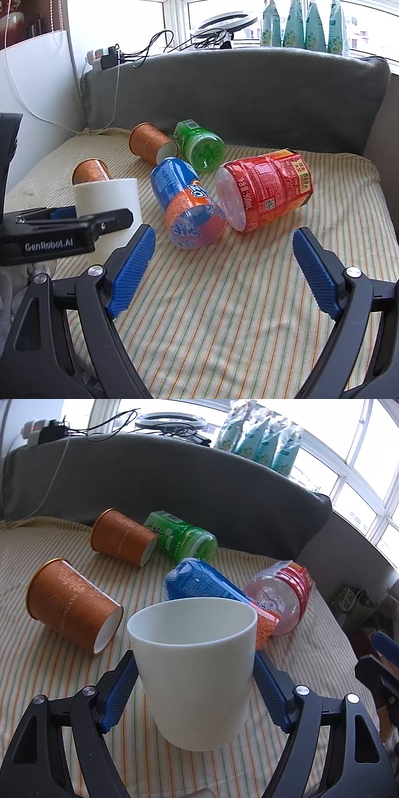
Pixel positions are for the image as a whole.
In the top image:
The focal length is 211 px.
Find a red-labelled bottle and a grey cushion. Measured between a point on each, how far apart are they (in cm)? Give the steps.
Red-labelled bottle: at (266, 193), depth ≈ 21.2 cm
Grey cushion: at (238, 94), depth ≈ 41.7 cm
Offset across the image ≈ 18.5 cm
Depth offset = 41.7 - 21.2 = 20.5 cm
Total distance = √(offset across the image² + depth offset²) = √(18.5² + 20.5²) = 27.6 cm
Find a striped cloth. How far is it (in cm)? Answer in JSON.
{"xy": [255, 333], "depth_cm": 14.8}
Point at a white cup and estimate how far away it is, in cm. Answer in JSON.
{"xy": [108, 203], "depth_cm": 16.6}
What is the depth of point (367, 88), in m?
0.30
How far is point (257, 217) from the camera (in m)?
0.21
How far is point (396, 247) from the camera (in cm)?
18.7
